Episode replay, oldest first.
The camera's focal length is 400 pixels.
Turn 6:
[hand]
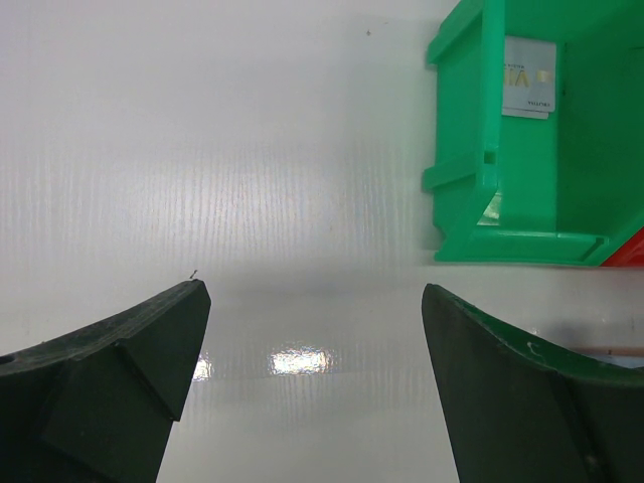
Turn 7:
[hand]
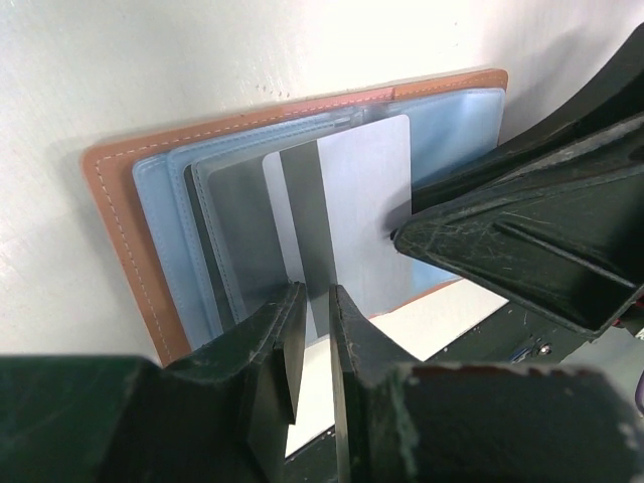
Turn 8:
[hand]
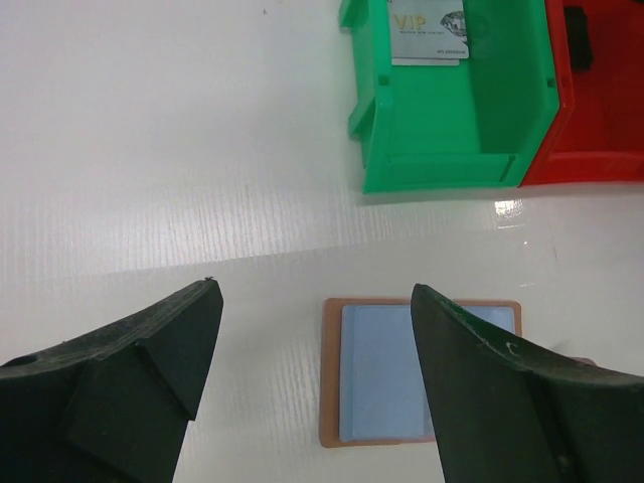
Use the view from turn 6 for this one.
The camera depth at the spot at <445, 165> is 24.5cm.
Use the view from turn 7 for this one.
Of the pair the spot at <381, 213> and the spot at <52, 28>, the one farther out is the spot at <381, 213>.
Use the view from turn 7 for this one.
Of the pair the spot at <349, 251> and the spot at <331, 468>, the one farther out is the spot at <331, 468>.
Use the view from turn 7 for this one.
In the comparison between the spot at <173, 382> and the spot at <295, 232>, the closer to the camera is the spot at <173, 382>.
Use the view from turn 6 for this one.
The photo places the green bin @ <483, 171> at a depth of 20.6cm.
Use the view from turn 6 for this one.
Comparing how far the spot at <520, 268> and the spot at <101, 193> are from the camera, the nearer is the spot at <101, 193>.
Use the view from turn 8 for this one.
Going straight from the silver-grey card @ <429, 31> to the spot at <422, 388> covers 28.0cm.
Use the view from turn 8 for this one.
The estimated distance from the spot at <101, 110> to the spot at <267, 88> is 11.8cm.
